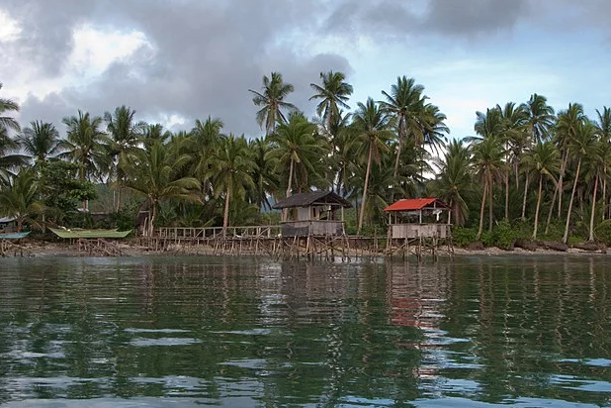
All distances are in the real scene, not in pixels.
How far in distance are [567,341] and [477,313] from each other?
4623mm

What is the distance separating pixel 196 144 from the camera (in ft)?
211

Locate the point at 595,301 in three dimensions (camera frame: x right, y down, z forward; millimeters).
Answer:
(8274, 2775, 20178)

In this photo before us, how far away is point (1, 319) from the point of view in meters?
15.8

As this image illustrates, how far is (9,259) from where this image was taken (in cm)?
4669

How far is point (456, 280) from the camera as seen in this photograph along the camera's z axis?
29309 millimetres

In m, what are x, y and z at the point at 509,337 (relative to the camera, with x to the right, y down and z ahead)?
(3.76, 2.45, 13.08)

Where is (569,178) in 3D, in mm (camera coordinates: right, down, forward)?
(26591, -2542, 71503)

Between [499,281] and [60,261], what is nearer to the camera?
[499,281]

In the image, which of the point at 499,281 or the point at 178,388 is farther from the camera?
the point at 499,281

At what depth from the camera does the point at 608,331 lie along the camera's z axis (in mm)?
13826

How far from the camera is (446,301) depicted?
20.2 m

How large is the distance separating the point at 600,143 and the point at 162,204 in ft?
134

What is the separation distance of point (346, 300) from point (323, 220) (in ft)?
97.9

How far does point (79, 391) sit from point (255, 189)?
55.7 meters

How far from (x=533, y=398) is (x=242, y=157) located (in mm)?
51684

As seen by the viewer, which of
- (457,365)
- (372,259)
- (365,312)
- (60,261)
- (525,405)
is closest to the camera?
(525,405)

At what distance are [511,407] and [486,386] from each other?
1010 millimetres

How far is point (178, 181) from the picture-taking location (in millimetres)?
58033

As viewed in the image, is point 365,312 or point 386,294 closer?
point 365,312

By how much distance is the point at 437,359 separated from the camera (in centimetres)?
1080

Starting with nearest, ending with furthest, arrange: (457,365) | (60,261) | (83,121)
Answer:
(457,365)
(60,261)
(83,121)

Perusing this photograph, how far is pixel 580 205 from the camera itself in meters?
73.1
